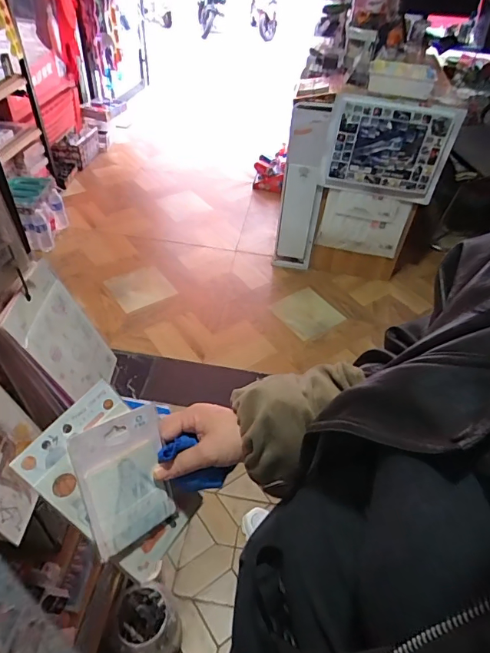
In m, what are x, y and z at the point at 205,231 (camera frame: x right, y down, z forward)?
(-0.203, -0.488, 2.251)

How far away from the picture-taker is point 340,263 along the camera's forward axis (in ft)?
6.652

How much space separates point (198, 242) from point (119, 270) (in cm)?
42.4

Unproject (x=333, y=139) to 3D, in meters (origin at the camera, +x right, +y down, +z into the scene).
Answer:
(0.332, -0.699, 1.637)

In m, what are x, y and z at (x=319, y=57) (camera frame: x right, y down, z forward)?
(0.315, -1.134, 1.844)

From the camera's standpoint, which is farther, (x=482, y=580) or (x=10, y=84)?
(x=10, y=84)

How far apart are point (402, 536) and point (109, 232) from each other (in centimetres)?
220.4

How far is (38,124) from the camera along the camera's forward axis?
2.286 meters

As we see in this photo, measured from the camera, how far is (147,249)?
214.1cm

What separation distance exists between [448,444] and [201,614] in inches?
45.27

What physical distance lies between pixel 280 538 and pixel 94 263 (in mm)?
1837

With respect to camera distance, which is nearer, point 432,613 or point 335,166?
point 432,613

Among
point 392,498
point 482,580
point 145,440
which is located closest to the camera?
point 482,580

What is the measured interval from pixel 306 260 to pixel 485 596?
1.930 metres

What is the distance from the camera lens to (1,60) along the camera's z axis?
1919 millimetres

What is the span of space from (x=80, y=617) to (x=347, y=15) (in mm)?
2156

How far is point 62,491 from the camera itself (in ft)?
1.242

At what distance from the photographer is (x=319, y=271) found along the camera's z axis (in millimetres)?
2031

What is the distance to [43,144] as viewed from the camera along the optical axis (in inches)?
88.29

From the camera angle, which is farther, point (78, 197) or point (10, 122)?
point (78, 197)

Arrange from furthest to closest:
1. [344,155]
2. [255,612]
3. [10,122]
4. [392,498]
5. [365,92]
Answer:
[10,122]
[344,155]
[365,92]
[255,612]
[392,498]

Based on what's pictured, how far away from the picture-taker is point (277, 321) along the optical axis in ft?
6.083

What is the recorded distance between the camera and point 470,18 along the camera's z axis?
2108 mm
